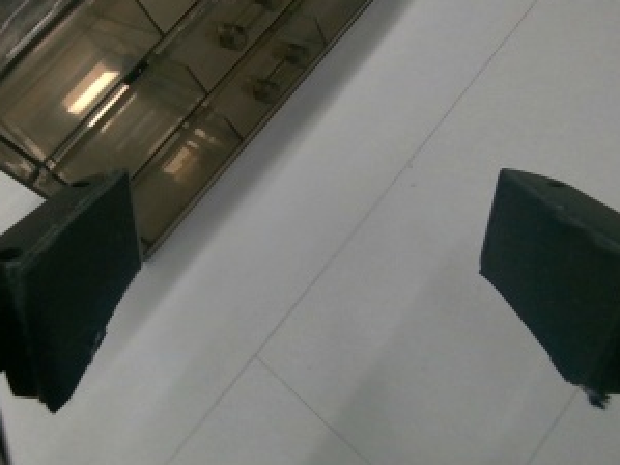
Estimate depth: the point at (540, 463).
130 mm.
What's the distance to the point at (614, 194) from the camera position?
159 mm.
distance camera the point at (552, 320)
85 mm.
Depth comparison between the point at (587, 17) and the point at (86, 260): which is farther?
The point at (587, 17).
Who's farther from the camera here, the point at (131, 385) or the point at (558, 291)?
The point at (131, 385).
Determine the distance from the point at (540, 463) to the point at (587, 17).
177 mm.
